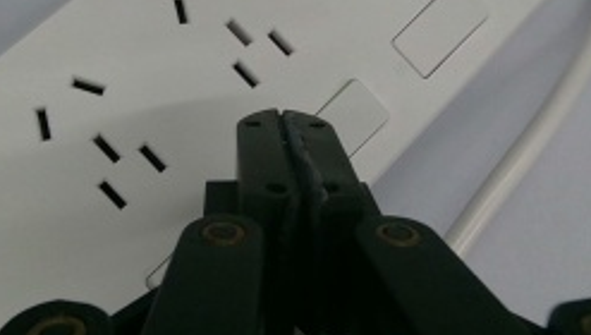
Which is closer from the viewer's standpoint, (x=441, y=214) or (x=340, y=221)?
(x=340, y=221)

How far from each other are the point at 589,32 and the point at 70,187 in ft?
0.530

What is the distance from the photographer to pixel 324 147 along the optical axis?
9.2cm

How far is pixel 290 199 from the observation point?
8.0 centimetres

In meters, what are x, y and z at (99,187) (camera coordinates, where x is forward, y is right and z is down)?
(0.119, -0.046, 0.005)

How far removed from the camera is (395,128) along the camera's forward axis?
5.49 inches

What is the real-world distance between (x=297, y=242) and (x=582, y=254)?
13.2 centimetres

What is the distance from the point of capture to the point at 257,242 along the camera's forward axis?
0.072 metres

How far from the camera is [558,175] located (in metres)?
0.179

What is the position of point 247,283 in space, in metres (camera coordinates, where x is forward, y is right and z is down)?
(0.065, -0.006, 0.014)

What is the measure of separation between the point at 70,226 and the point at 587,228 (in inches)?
6.29

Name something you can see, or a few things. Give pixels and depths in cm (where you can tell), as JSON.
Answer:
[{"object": "cable", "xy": [573, 82]}, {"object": "power strip", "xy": [132, 68], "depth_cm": 12.4}]

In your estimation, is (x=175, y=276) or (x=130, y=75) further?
(x=130, y=75)

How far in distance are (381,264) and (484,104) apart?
0.121m

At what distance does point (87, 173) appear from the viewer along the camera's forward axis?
118 mm

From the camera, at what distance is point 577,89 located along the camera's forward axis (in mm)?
157

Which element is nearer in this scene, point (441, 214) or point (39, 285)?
point (39, 285)

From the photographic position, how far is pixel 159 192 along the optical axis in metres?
0.122
